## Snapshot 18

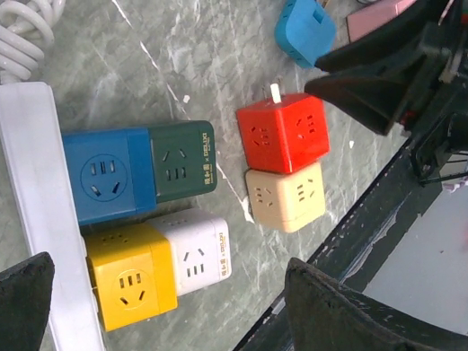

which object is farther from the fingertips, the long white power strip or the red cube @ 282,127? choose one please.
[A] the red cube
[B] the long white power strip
A

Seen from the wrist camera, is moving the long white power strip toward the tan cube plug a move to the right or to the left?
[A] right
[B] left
A

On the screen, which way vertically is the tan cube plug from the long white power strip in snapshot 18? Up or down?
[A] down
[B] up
A

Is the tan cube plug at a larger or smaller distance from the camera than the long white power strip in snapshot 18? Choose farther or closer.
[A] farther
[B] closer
A

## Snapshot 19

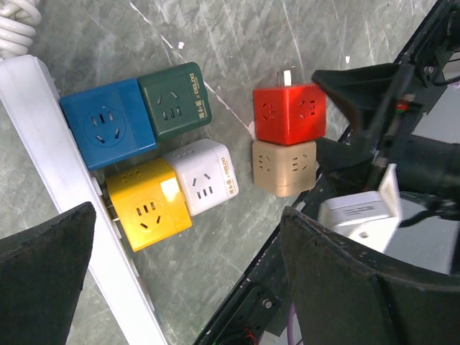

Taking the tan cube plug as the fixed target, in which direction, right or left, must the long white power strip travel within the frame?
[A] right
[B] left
A

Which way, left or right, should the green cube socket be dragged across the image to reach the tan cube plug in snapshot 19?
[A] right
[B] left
A

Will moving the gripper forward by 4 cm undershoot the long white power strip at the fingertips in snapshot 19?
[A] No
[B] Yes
B

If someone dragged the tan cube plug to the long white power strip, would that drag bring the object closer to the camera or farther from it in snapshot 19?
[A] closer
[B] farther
A

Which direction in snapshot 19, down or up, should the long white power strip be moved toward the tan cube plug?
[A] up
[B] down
B

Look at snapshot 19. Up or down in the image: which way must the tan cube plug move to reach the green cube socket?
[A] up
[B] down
A

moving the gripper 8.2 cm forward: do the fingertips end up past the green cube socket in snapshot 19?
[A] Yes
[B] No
B

